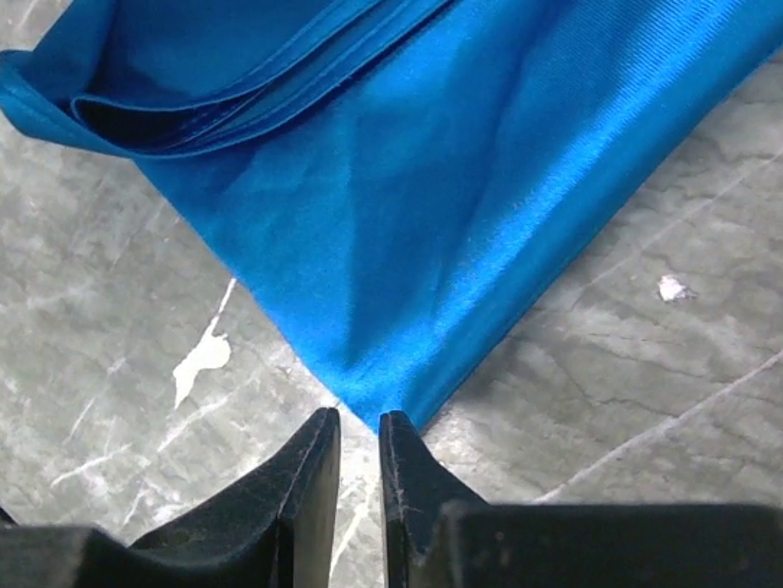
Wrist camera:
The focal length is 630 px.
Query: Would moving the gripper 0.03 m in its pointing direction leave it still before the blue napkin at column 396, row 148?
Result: yes
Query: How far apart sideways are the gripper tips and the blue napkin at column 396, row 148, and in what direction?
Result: right: 0.009 m
